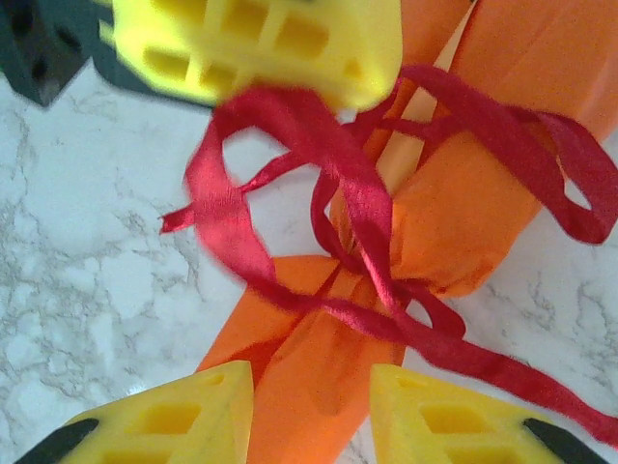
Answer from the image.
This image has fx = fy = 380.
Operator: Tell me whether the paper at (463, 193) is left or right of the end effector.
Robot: For the paper at (463, 193), it's right.
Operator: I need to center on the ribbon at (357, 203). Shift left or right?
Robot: Right.
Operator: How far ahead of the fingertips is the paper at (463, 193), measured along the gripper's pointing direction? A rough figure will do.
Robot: About 11 cm.
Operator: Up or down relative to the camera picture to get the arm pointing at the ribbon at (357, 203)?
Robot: Nudge it up.
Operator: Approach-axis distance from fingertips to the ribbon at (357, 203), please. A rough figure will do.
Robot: Around 3 cm forward.
